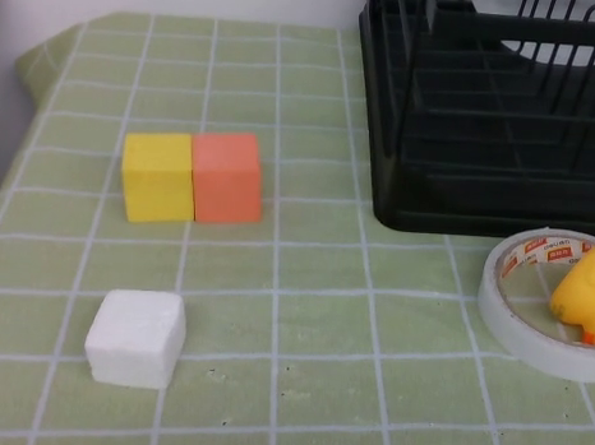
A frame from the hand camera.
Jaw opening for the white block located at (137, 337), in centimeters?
around 4.4 cm
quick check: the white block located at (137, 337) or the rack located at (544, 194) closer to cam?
the white block
